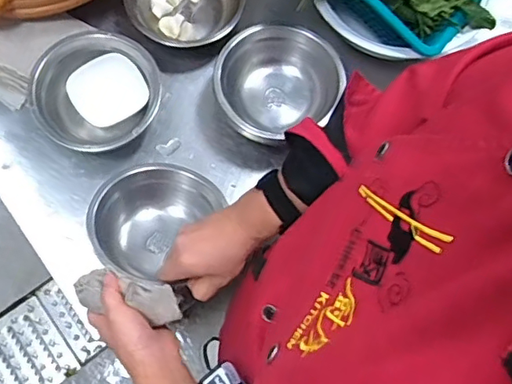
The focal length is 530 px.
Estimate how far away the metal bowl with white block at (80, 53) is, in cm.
73.0
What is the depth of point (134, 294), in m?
0.56
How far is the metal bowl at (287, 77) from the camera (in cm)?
74.0
